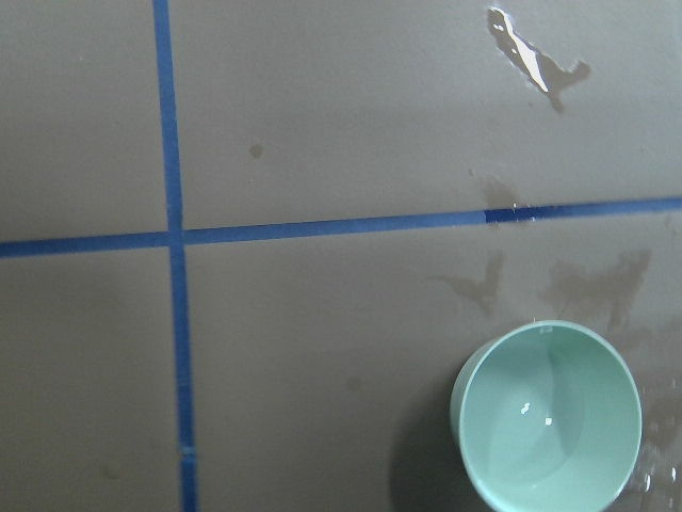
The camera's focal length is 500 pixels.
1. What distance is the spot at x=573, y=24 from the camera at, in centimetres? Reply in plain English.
The spot at x=573, y=24 has a depth from the camera of 37.8 cm.
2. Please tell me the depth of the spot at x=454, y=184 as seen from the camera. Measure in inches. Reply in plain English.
The distance from the camera to the spot at x=454, y=184 is 13.8 in.
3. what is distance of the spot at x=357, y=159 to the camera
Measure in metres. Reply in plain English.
Measured from the camera, the spot at x=357, y=159 is 0.342 m away.
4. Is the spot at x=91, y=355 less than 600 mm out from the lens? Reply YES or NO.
YES
